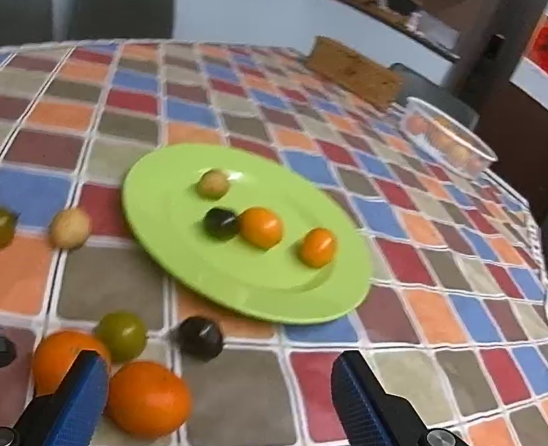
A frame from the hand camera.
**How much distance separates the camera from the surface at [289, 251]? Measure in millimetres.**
Relative to the camera, the surface at [289, 251] sits at a depth of 352 millimetres.

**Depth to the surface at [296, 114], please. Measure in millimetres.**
From where the picture was taken, the surface at [296, 114] is about 685 millimetres away.

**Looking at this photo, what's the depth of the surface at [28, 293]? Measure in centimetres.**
The range from the camera to the surface at [28, 293] is 21.3 centimetres.

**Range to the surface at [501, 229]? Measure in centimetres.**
The depth of the surface at [501, 229] is 72.8 centimetres.

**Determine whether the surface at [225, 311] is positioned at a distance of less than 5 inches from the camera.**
no

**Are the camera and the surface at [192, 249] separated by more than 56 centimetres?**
no

